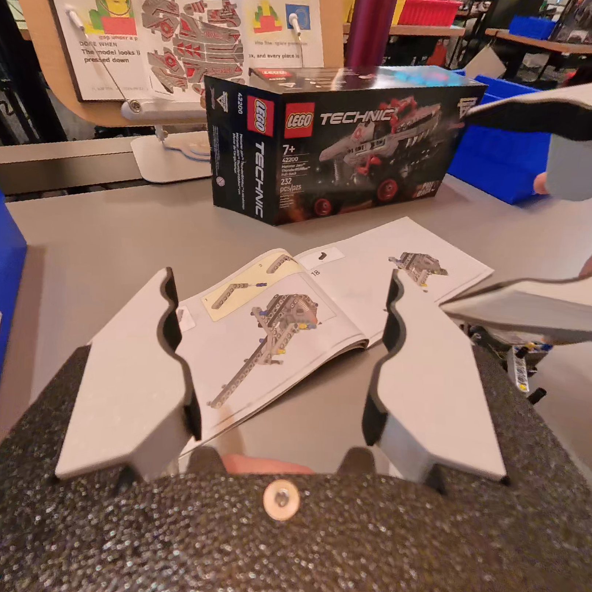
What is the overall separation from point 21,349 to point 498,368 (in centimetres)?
30.7

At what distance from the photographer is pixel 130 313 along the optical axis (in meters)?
0.098

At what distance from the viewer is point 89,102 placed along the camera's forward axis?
0.302 meters

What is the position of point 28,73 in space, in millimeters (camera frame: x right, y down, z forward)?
(-515, -428, 550)

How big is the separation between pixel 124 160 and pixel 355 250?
0.377 meters

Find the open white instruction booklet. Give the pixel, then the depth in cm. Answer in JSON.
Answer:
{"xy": [313, 311], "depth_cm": 24.7}

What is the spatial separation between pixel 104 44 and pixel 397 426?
1.378ft

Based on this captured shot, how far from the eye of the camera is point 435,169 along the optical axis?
41.3 centimetres

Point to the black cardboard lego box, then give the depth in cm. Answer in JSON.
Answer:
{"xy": [335, 147], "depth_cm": 32.3}

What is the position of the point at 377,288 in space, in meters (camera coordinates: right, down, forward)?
(0.083, -0.008, 0.307)

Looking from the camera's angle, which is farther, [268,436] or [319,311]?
[319,311]

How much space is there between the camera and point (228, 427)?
0.202 metres

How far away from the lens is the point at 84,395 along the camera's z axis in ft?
0.229

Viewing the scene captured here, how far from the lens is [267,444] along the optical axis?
0.198 metres

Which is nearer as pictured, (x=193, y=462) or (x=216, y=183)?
(x=193, y=462)

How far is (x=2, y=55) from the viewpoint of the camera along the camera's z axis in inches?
20.42

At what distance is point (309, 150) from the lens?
313mm

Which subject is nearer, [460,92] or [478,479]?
[478,479]

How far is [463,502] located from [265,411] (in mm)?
173
